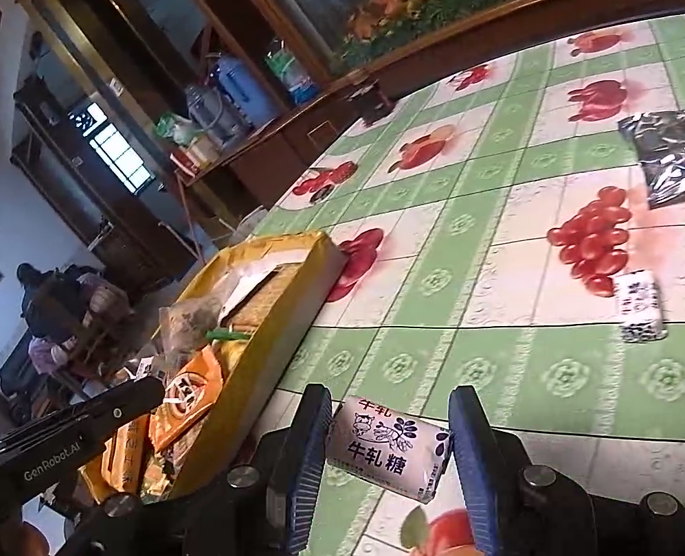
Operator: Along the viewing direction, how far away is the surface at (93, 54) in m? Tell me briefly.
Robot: About 1.77 m from the camera.
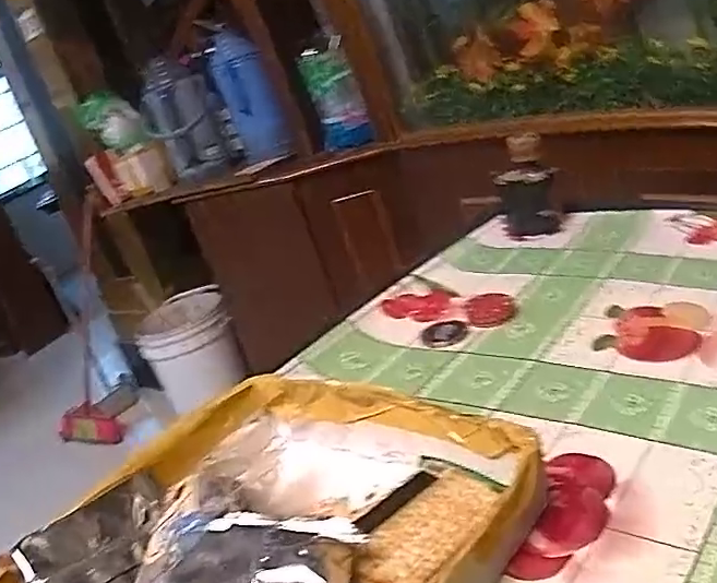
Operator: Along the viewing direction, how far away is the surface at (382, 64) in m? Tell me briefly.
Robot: About 1.51 m from the camera.
